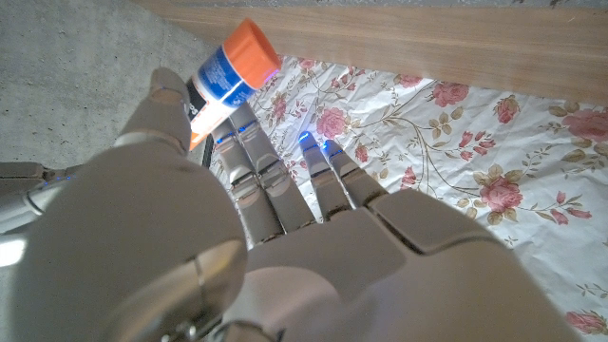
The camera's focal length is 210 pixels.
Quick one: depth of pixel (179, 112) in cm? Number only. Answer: 8.2
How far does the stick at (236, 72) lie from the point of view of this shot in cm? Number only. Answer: 10.2
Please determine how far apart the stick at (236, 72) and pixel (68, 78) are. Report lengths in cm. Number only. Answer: 76.9
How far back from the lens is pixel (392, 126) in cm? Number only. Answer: 50.1
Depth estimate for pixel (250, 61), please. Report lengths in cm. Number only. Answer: 9.9
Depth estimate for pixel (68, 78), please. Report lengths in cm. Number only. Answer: 56.6
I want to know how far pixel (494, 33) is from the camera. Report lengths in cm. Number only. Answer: 25.4
